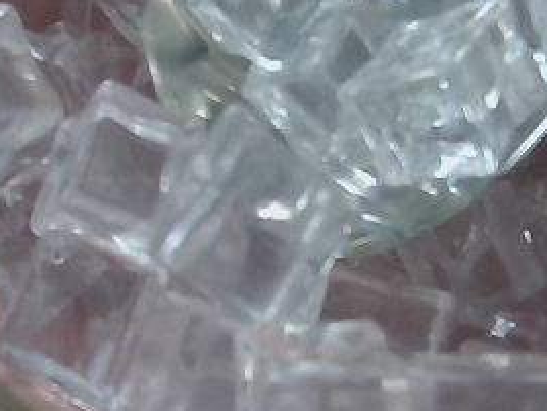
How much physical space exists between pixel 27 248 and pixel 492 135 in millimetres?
82

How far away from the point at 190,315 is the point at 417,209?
3.7 cm

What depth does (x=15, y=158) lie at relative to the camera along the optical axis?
0.575 feet

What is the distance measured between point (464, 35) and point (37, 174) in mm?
79

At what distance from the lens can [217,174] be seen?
0.466 ft

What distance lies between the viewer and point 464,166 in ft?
0.459

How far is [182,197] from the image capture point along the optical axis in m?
0.144

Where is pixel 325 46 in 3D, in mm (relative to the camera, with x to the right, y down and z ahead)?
(8, -24, 143)

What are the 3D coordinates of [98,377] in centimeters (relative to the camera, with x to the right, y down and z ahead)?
(-2.6, 2.6, 14.3)

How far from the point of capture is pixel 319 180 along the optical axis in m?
0.139

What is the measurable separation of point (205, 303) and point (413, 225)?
0.109ft

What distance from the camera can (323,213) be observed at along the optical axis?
0.140m

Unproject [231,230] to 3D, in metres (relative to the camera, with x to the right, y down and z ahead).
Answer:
(-0.006, 0.004, 0.141)

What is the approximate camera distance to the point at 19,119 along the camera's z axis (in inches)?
7.00

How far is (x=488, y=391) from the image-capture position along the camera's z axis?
0.130m

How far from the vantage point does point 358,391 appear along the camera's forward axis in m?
0.131

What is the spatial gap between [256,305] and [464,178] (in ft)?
0.118

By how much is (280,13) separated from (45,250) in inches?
2.14
